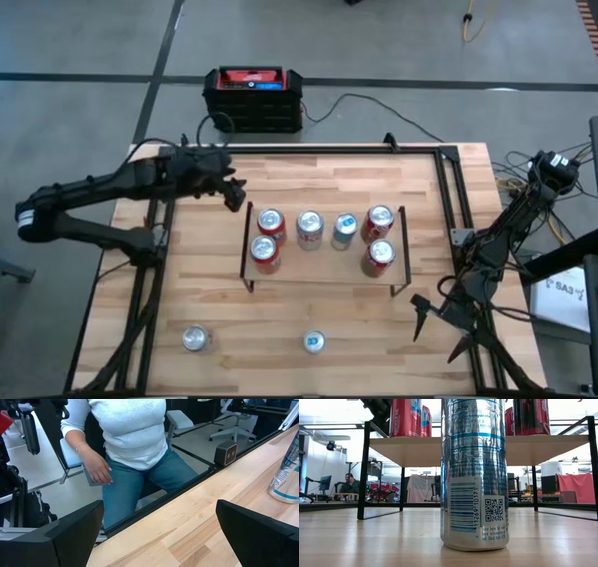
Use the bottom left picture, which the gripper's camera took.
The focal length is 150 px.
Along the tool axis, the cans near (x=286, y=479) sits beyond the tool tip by 14.0 cm.
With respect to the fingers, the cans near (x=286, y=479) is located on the right.
